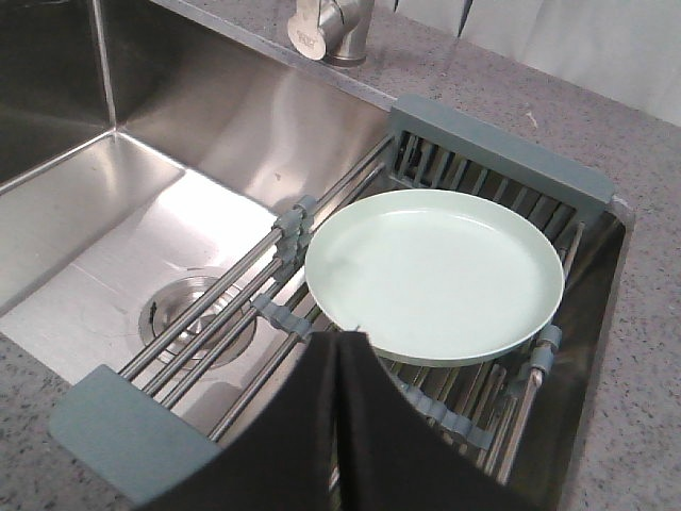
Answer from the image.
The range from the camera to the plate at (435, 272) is 0.383 m.
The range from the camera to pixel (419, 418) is 0.082 m.
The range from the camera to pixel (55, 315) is 0.463 m.
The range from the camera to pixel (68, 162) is 0.605 m.
